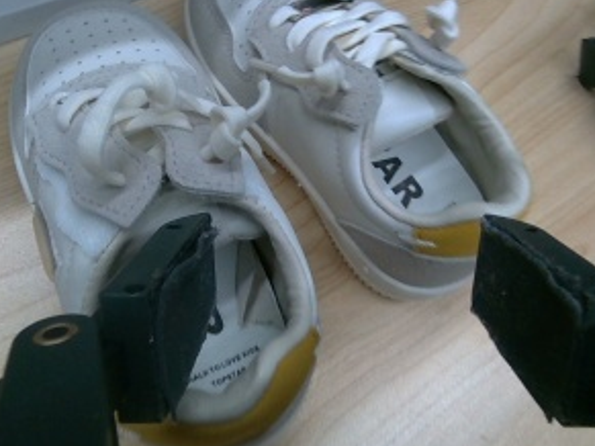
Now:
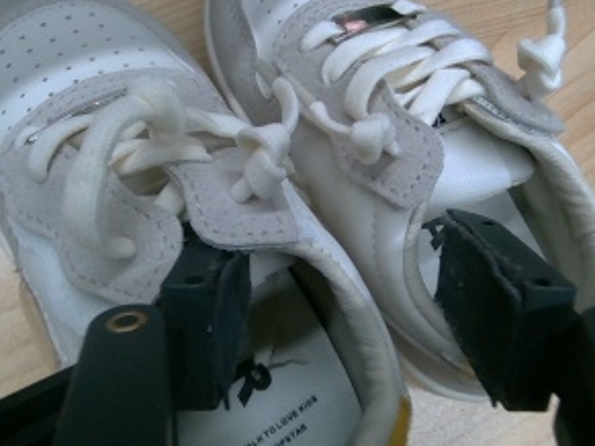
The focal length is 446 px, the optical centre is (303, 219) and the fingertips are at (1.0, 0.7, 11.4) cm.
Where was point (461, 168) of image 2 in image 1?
[398, 109]
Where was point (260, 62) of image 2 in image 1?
[236, 44]
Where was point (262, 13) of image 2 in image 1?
[234, 7]
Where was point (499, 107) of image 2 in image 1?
[418, 55]
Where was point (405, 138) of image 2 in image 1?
[352, 78]
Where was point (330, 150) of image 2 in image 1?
[298, 96]
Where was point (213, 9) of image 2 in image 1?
[193, 10]
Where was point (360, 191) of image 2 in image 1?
[323, 123]
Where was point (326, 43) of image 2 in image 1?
[287, 22]
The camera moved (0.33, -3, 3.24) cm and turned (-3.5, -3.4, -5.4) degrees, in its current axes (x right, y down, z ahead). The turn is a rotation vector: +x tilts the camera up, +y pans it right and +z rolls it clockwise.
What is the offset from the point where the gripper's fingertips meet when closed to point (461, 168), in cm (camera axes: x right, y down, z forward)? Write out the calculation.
Match in image 1: (398, 109)
Lens distortion: small
Corrected for the turn = (398, 109) rotated by (3.5, 3.4, 5.4) degrees = (440, 89)
Disparity in y = 89 − 168 = -79 px
Pixels from centre = 89 − 219 = -130 px
Depth = (focal length × move down − pixels from centre × move ahead) / disparity = (446 × (-3) − (-130) × 3.24) / (-79) = (-1338 − (-421.2)) / (-79) = -916.8 / (-79) = 11.6 cm
Right of the camera = (x − centre x) × depth / focal length = (461 − 303) × 11.6 / 446 = 4.1 cm
Down from the camera = (y − centre y) × depth / focal length = (168 − 219) × 11.6 / 446 = -1.3 cm
From the fingertips = (right, down, depth) − fingertips = (4.1, -1.3, 11.6) − (1.0, 0.7, 11.4) = (3.1, -2.0, 0.2) cm
Would closing now pinch that exact spot? no
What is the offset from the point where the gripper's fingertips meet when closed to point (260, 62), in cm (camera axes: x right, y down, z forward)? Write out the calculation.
Match in image 1: (236, 44)
Lens distortion: small
Corrected for the turn = (236, 44) rotated by (3.5, 3.4, 5.4) degrees = (280, 9)
Disparity in y = 9 − 62 = -53 px
Pixels from centre = 9 − 219 = -210 px
Depth = (focal length × move down − pixels from centre × move ahead) / disparity = (446 × (-3) − (-210) × 3.24) / (-53) = (-1338 − (-680.4)) / (-53) = -657.6 / (-53) = 12.4 cm
Right of the camera = (x − centre x) × depth / focal length = (260 − 303) × 12.4 / 446 = -1.2 cm
Down from the camera = (y − centre y) × depth / focal length = (62 − 219) × 12.4 / 446 = -4.4 cm
From the fingertips = (right, down, depth) − fingertips = (-1.2, -4.4, 12.4) − (1.0, 0.7, 11.4) = (-2.2, -5.1, 1.0) cm
Would closing now pinch that exact spot? no
